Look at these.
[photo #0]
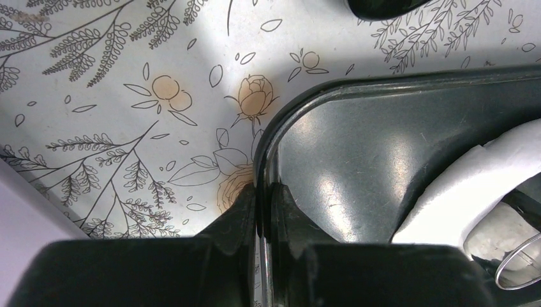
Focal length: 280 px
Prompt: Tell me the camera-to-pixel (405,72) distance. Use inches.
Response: 5.4

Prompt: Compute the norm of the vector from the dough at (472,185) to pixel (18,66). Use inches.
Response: 9.6

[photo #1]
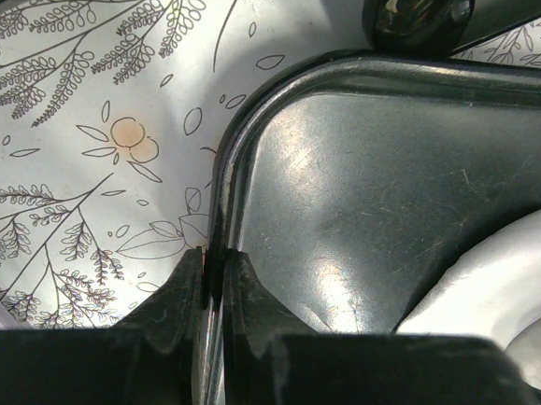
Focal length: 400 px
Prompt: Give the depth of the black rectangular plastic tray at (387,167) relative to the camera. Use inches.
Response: 6.1

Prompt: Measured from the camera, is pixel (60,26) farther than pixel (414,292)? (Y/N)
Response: N

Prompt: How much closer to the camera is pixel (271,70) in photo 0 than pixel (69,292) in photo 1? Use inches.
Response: 1.1

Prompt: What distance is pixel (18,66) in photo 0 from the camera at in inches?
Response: 3.9

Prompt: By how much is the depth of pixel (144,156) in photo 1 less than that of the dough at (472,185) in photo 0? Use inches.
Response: 1.9

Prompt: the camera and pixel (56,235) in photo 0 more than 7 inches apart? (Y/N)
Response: N

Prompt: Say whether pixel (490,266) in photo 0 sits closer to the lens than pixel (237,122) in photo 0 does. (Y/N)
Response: N

